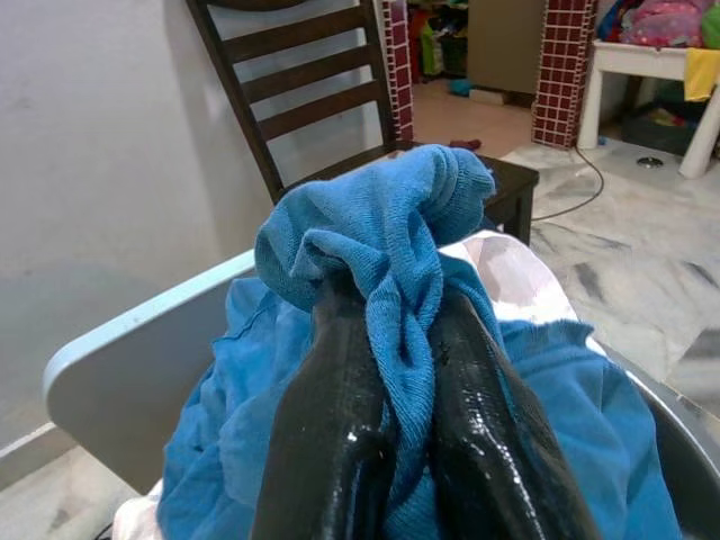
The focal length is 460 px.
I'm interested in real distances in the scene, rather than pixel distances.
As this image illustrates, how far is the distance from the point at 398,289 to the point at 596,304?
3.645ft

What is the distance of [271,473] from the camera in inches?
2.19

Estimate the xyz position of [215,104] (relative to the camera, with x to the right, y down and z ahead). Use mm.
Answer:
(-280, -322, 858)

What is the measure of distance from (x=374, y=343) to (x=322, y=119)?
3.072ft

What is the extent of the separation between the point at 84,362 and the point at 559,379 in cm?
32.1

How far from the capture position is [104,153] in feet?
2.615

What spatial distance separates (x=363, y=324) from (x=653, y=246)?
1.332 meters

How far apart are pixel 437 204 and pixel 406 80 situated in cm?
109.2

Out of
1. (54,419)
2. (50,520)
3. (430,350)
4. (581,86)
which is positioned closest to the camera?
(430,350)

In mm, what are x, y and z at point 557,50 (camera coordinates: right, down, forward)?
(651, -747, 1500)

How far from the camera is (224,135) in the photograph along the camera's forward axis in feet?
2.925

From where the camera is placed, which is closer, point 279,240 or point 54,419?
point 279,240

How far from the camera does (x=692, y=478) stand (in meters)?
0.250

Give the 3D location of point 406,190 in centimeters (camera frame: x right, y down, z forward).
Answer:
(0.8, -1.5, 8.3)

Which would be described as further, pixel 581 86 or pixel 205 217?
pixel 581 86

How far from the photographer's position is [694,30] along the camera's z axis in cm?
127.6

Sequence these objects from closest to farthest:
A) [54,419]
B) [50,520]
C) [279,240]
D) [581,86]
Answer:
[279,240]
[54,419]
[50,520]
[581,86]

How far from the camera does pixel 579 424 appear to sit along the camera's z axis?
0.464ft

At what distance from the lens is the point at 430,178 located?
8.6cm

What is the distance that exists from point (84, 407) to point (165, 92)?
0.650m

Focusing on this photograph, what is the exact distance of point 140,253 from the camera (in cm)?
90.1

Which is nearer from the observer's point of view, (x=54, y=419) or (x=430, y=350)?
(x=430, y=350)

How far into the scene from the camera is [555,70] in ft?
5.035
